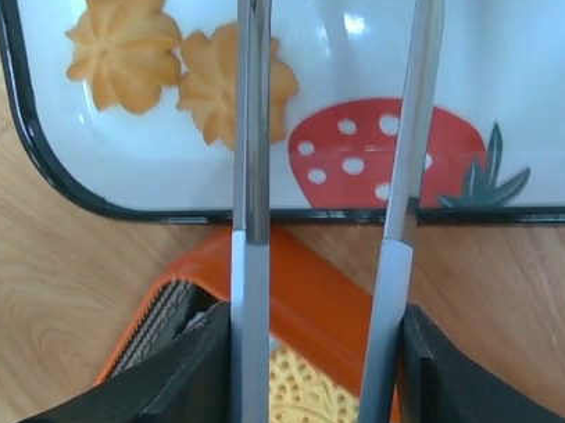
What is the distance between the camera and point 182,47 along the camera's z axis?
21.4 centimetres

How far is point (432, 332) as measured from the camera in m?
0.118

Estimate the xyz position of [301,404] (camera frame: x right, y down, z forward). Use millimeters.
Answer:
(8, 73, 223)

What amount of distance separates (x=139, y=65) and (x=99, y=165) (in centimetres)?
4.0

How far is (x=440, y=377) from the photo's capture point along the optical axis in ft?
0.299

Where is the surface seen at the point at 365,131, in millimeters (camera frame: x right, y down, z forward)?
(29, -27, 204)

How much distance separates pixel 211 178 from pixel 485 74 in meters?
0.102

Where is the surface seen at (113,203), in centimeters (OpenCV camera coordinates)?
(-6.1, -0.3, 22.7)

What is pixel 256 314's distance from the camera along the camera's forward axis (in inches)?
5.27

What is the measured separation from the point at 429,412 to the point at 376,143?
0.123 meters

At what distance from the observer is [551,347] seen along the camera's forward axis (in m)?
0.205

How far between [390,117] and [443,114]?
0.018 meters

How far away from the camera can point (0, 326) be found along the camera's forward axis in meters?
0.276

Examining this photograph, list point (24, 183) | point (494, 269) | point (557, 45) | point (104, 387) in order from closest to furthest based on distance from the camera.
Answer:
point (104, 387)
point (557, 45)
point (494, 269)
point (24, 183)

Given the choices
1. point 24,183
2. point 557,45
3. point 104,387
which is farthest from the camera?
point 24,183

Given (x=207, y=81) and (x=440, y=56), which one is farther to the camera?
(x=207, y=81)

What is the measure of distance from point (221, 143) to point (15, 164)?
0.092 m

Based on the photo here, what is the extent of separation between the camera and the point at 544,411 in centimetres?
7.5

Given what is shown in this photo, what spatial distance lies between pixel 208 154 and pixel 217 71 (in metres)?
0.030

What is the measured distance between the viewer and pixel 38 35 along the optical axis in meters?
0.225

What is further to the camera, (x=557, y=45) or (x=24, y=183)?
(x=24, y=183)

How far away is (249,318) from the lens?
0.133 m

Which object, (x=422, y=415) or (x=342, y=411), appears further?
(x=342, y=411)
